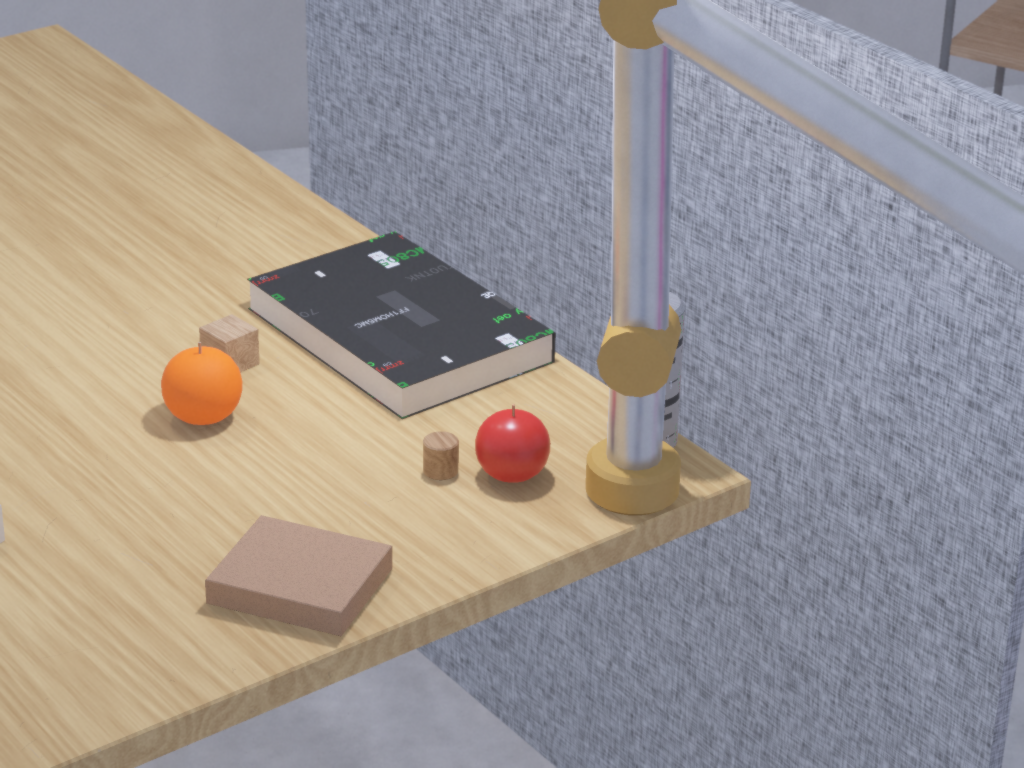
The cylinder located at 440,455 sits 7 ft from the camera.
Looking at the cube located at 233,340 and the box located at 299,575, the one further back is the cube.
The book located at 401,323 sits 7 ft from the camera.
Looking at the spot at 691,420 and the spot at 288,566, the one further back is the spot at 691,420.
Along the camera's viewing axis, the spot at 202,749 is 10 ft out.
